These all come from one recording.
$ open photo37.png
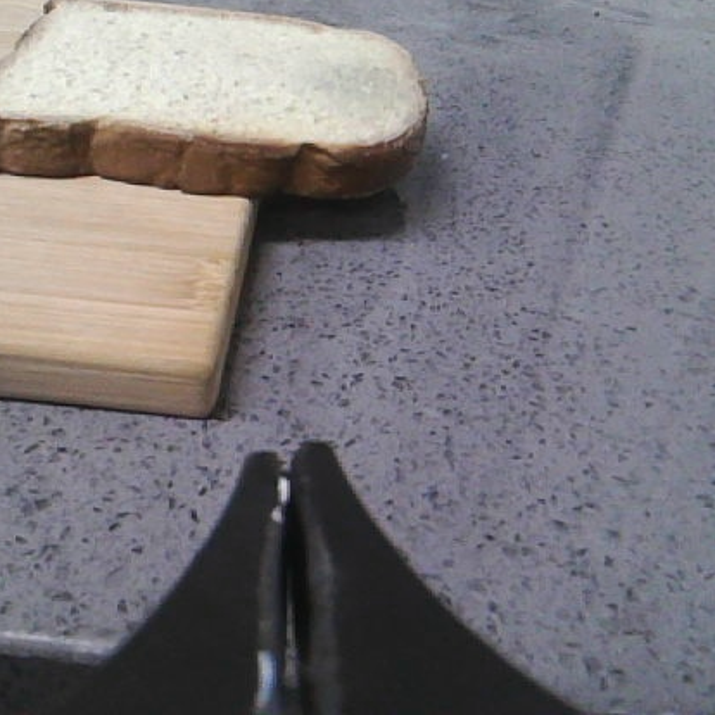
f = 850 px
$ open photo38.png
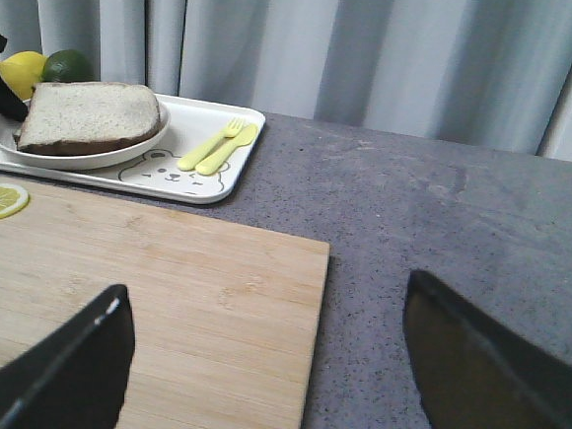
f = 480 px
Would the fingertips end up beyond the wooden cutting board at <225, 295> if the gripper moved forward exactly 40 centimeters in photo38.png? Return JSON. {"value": true}
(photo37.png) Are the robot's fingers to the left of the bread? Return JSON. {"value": false}
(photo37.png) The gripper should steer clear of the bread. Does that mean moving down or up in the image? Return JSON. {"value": "down"}
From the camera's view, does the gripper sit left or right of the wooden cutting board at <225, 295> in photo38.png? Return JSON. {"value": "right"}
